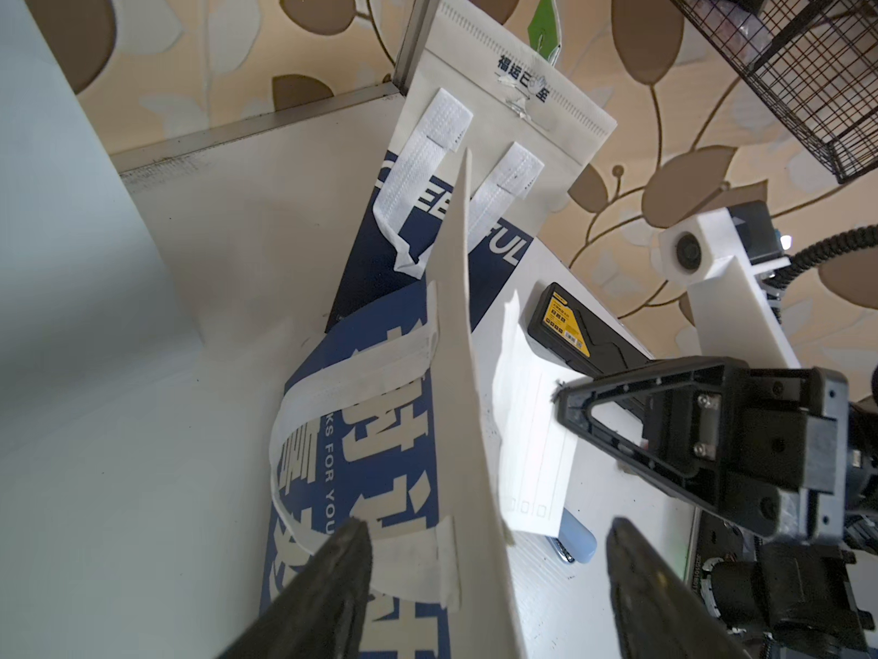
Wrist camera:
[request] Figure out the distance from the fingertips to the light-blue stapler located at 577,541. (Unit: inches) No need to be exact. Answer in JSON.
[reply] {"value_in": 12}
